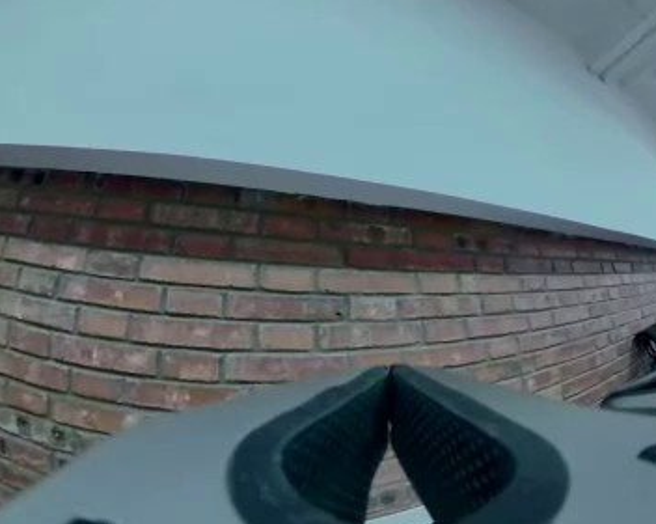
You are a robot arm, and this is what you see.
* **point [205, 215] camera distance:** 22.5 inches.
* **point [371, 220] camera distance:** 25.3 inches.
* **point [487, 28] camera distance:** 33.9 inches.
